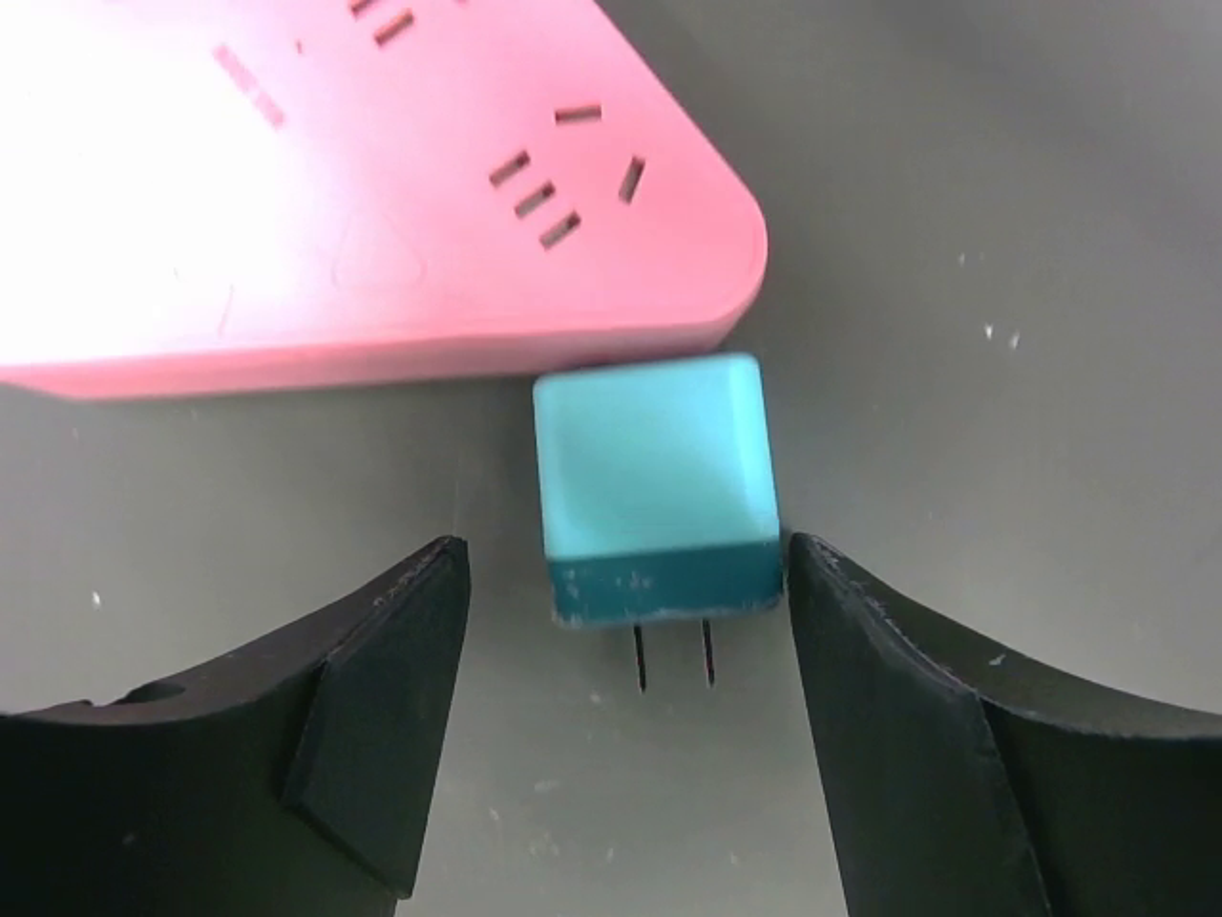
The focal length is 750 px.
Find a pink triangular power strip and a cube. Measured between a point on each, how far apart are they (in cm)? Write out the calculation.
Pink triangular power strip: pixel (260, 191), depth ≈ 11.2 cm
Cube: pixel (655, 457), depth ≈ 12.4 cm
Difference across the image ≈ 7.3 cm
Depth difference = 12.4 - 11.2 = 1.2 cm
Distance = √(difference across the image² + depth difference²) = √(7.3² + 1.2²) = 7.4 cm
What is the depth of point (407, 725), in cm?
11.0
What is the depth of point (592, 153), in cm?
11.5
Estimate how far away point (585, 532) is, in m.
0.126
